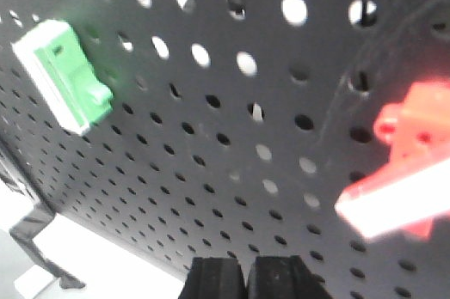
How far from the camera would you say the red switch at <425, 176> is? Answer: The camera is 9.7 cm from the red switch at <425, 176>.
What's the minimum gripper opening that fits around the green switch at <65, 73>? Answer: It measures about 2.3 cm.
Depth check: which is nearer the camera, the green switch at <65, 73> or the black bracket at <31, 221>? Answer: The green switch, by the look of it.
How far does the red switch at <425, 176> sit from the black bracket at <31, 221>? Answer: That's roughly 36.3 cm.
